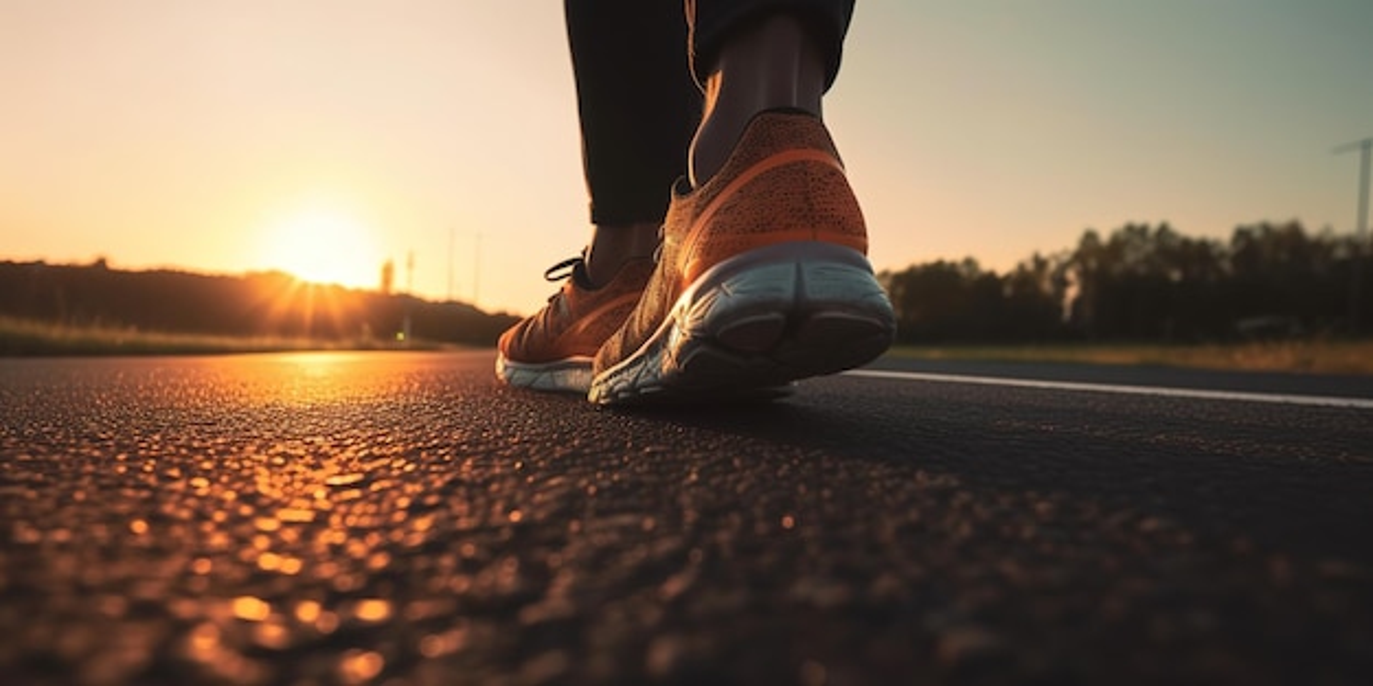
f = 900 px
What's the length of the vector from the orange sneaker located at x=753, y=279 to the rubber outsole located at x=757, y=327 in mm? 20
How wide does the orange sneaker located at x=753, y=279 measure in mm? 106
